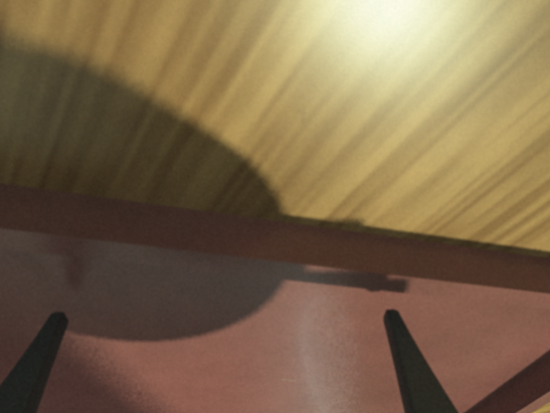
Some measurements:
* **the tray at (223, 330) depth estimate:** 5.4 inches
* **the point at (18, 293) camera distance:** 4.7 inches
* **farther of the point at (254, 41) and the point at (66, 194):** The point at (66, 194)
